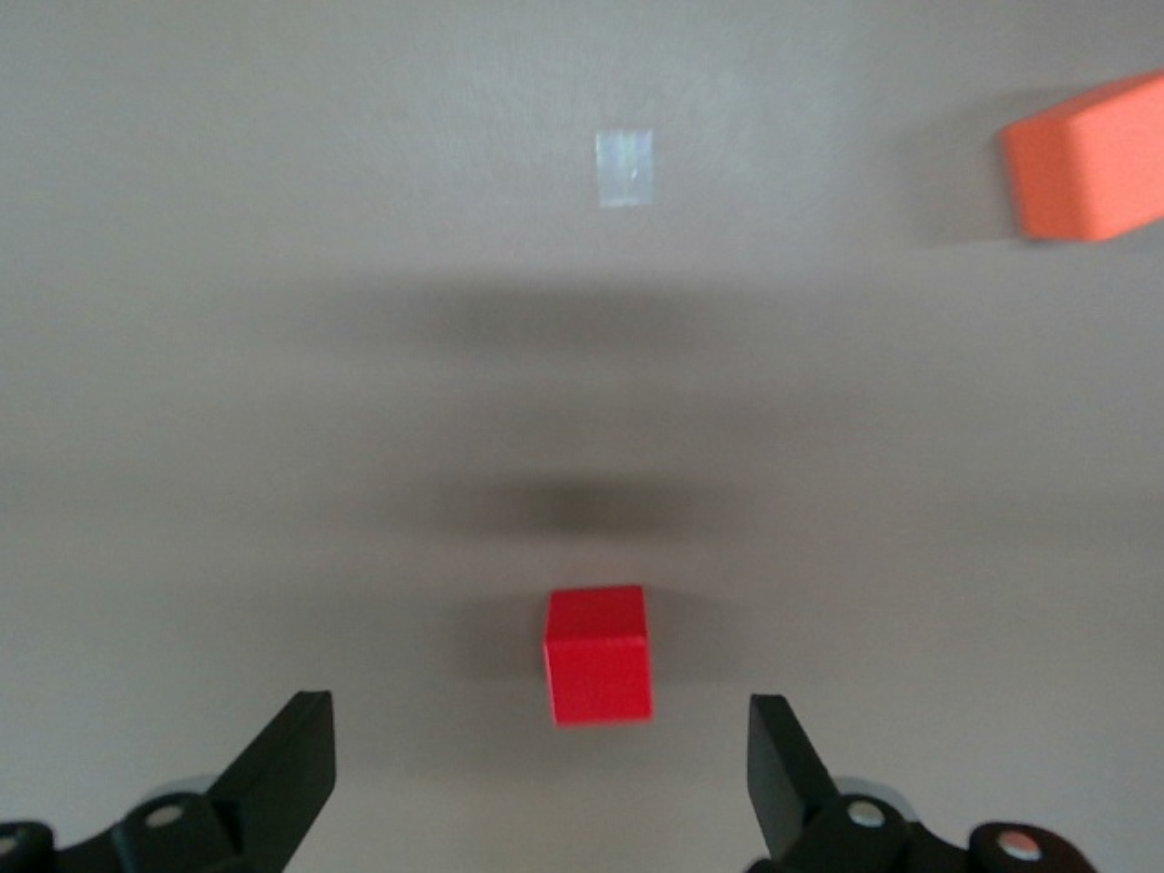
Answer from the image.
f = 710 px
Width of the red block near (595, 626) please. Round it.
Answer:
My estimate is 5 cm.
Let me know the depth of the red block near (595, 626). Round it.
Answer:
It's about 34 cm away.
